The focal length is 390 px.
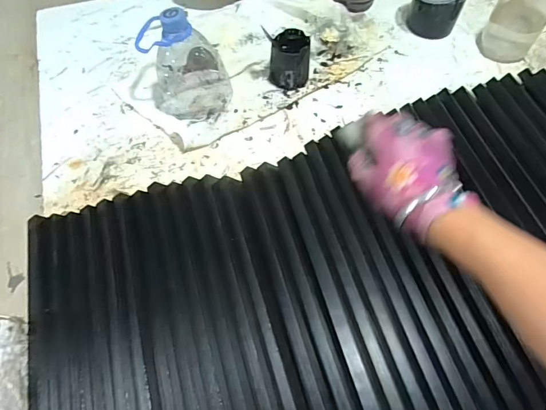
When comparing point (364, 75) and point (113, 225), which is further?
point (364, 75)

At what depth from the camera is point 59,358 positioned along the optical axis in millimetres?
361

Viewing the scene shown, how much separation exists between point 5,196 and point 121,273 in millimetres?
235

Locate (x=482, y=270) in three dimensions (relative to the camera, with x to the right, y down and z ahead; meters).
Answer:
(0.167, 0.052, 0.314)

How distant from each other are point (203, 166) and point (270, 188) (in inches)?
4.62

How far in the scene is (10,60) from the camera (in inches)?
24.82

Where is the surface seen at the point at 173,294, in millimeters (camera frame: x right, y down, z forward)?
(-100, 90, 395)

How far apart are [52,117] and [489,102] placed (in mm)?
610

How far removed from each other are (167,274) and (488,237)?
0.298 m

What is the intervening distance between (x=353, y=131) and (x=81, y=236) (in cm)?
32.6

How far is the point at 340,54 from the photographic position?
2.038 ft

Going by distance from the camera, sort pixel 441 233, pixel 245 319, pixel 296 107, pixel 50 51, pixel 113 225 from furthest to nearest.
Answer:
pixel 50 51 → pixel 296 107 → pixel 113 225 → pixel 245 319 → pixel 441 233

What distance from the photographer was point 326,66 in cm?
61.2

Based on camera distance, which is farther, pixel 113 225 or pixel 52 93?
pixel 52 93

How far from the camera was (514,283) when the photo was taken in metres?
0.296

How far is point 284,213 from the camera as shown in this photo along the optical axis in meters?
0.439

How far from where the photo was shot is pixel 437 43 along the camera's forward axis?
2.127 feet

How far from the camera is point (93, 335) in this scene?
1.225 ft

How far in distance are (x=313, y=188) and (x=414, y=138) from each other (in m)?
0.121

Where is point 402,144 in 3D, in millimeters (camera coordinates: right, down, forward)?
(127, -60, 388)

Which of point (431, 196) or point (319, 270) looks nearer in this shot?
point (431, 196)

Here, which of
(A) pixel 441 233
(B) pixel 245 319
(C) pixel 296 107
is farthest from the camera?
(C) pixel 296 107

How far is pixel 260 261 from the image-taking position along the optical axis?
16.04 inches
